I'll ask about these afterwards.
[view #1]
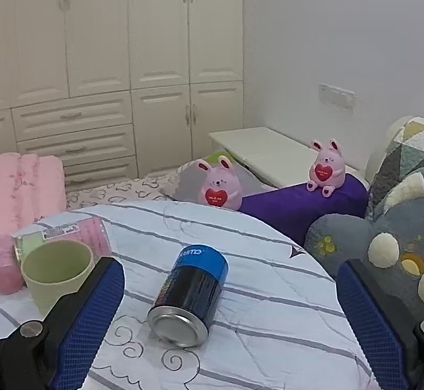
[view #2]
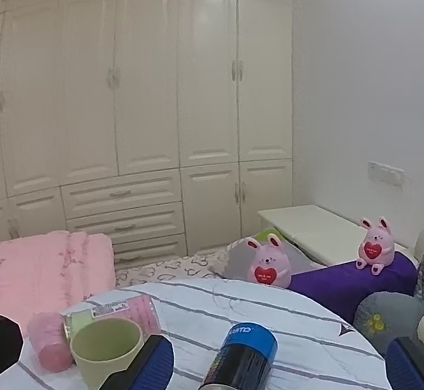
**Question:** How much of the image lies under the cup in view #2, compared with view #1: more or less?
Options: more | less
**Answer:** less

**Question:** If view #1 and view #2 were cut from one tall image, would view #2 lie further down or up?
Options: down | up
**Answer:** up

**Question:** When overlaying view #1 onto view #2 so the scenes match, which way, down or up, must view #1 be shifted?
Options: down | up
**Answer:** down

